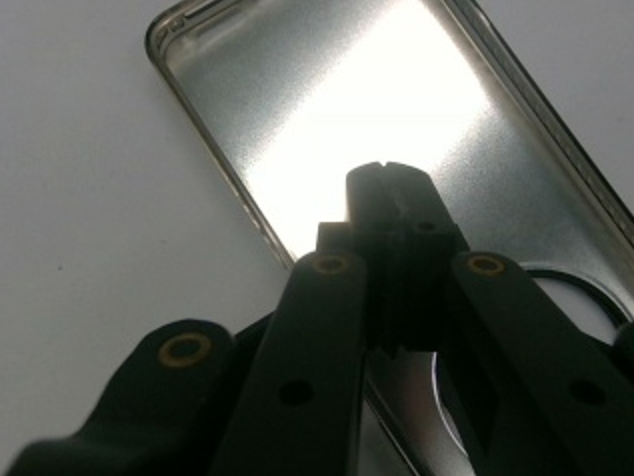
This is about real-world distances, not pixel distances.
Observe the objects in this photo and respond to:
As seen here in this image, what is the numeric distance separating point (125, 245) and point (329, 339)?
75 millimetres

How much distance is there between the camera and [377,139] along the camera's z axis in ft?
0.38

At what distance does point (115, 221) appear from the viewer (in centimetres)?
11.6

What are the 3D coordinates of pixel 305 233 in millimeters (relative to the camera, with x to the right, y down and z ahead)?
(-3, -1, 114)

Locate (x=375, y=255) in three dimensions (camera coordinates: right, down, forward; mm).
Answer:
(12, 3, 85)

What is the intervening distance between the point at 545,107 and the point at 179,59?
101 mm

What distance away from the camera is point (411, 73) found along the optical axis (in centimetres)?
11.8

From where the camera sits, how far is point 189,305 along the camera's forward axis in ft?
0.37

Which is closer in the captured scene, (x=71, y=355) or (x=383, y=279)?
(x=383, y=279)

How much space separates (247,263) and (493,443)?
7.2cm

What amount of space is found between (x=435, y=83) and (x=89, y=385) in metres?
0.12

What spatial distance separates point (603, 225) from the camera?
0.11 meters

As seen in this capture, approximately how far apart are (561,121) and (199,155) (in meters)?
0.10

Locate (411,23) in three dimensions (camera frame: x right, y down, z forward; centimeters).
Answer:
(2.6, -6.0, 11.9)

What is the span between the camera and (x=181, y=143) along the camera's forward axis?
0.386 feet

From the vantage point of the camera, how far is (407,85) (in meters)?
0.12

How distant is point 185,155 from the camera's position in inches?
4.62

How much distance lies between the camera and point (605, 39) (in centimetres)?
11.7

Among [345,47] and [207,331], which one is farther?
[345,47]

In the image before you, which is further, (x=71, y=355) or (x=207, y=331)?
(x=71, y=355)

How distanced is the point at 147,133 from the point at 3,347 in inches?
2.52
